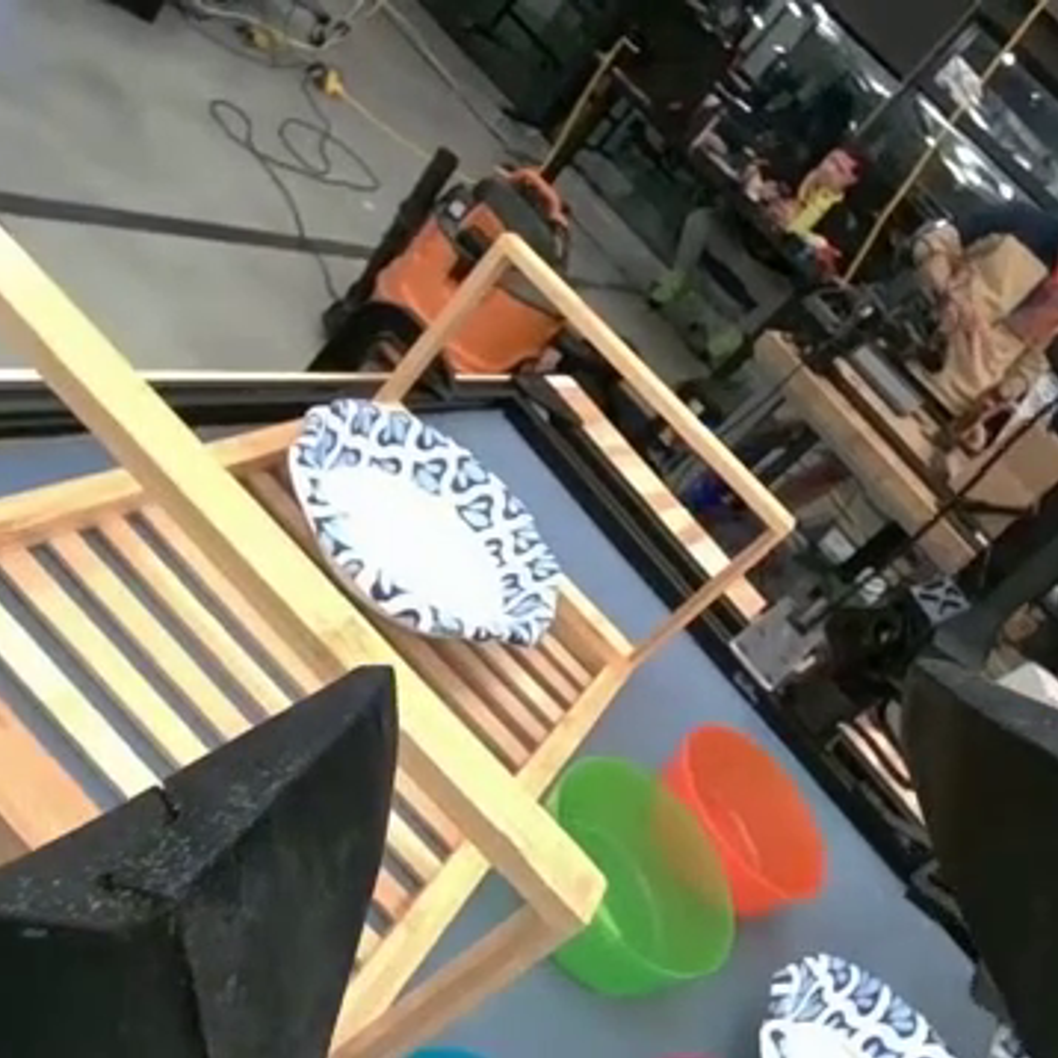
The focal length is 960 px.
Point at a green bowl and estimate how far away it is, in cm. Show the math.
Position in the image: (625, 961)
Opposite edges: (636, 768), (645, 992)
Apparent size = sqrt((645 - 636)^2 + (992 - 768)^2) = 224 px
Real size ≈ 11.6 cm
Distance = focal length * real size / apparent size = 960 * 11.6 / 224 = 49.7 cm
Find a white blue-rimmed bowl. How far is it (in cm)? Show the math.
Position in the image: (427, 533)
Opposite edges: (302, 428), (542, 634)
Apparent size = sqrt((542 - 302)^2 + (634 - 428)^2) = 316 px
Real size ≈ 18.5 cm
Distance = focal length * real size / apparent size = 960 * 18.5 / 316 = 56.2 cm
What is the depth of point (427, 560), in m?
0.562
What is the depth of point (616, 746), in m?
0.629
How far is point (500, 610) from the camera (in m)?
0.571
